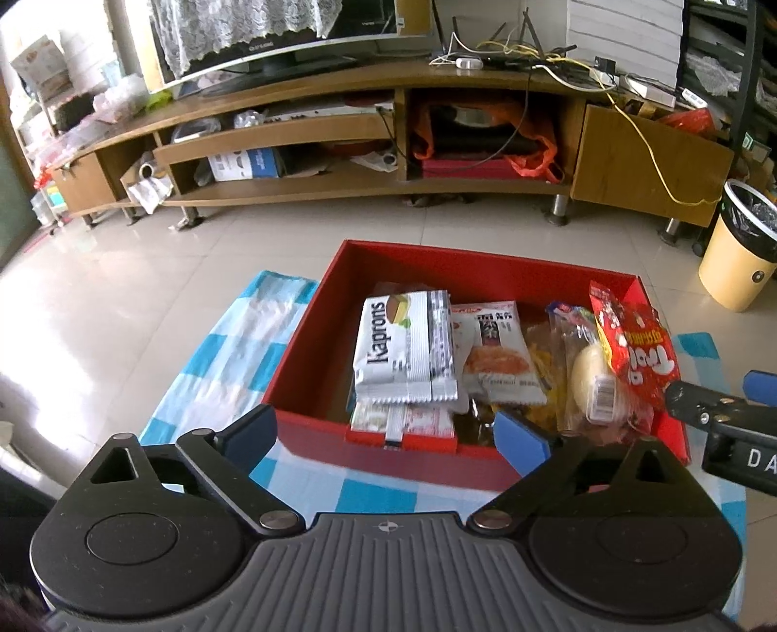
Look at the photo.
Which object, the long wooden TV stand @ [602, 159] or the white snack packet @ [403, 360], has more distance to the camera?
long wooden TV stand
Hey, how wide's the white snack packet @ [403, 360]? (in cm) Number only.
5.8
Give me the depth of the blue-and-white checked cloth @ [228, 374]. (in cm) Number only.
32.4
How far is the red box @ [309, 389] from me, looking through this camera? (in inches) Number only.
10.5
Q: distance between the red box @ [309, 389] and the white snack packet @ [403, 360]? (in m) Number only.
0.098
